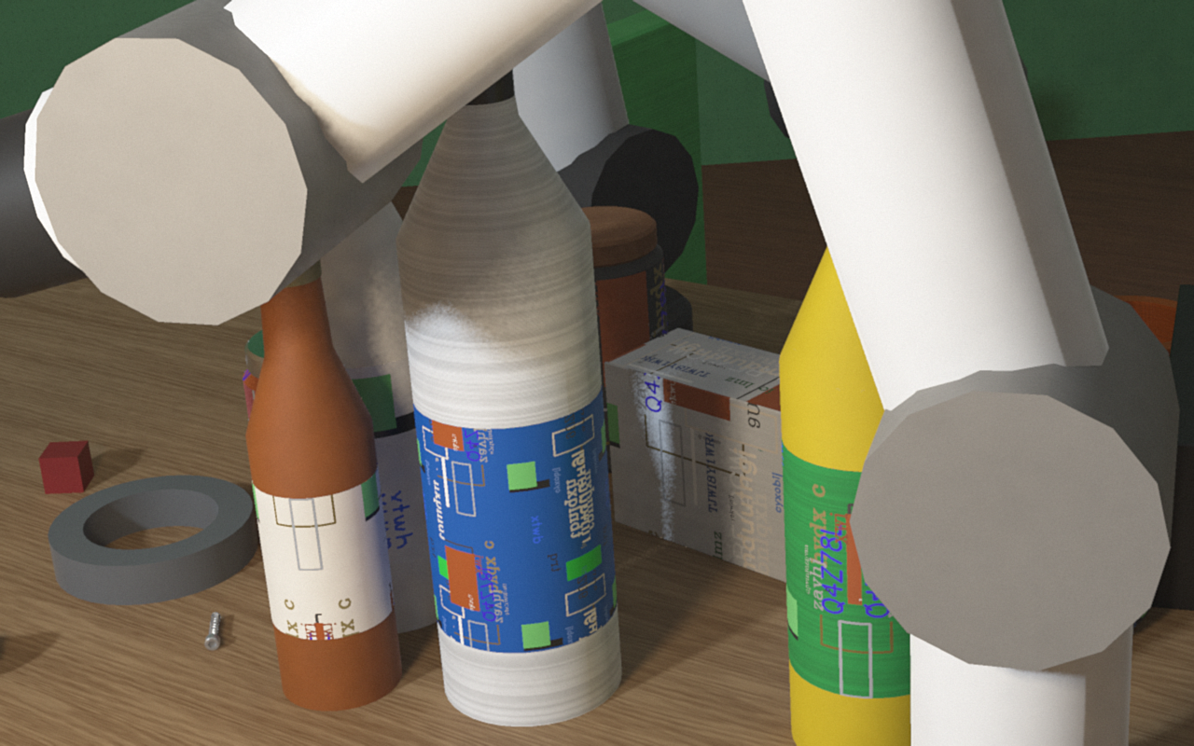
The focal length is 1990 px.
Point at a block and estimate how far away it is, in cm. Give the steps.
Position in the image: (66, 467)
Endpoints: (64, 441), (68, 492)
Span in pixels = sqrt((68 - 64)**2 + (492 - 441)**2) = 51 px
True span ~ 3.2 cm
Distance = focal length * true span / span in pixels = 1990 * 3.2 / 51 = 124.9 cm
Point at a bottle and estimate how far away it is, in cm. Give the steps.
Position in the image: (320, 512)
Endpoints: (254, 495), (378, 478)
Span in pixels = sqrt((378 - 254)**2 + (495 - 478)**2) = 125 px
True span ~ 5.9 cm
Distance = focal length * true span / span in pixels = 1990 * 5.9 / 125 = 93.9 cm
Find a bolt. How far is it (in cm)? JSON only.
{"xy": [214, 633], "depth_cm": 103.5}
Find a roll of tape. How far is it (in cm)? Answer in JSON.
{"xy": [158, 565], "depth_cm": 107.6}
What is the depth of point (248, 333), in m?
1.46
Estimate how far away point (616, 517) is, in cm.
113.5
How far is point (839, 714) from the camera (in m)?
0.88
